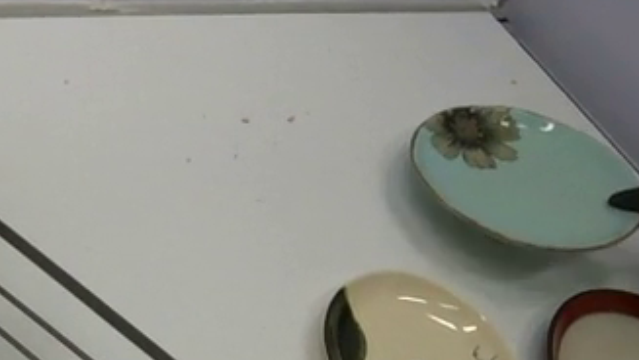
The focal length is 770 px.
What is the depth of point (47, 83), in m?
0.63
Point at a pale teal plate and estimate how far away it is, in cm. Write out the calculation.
Pixel: (518, 173)
Edges: (414, 134), (637, 224)
Apparent span = sqrt((637 - 414)^2 + (224 - 134)^2) = 240 px
Physical span ≈ 19.6 cm
Depth = focal length * physical span / apparent span = 770 * 19.6 / 240 = 62.9 cm
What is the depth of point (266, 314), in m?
0.54
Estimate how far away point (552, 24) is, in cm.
92.4
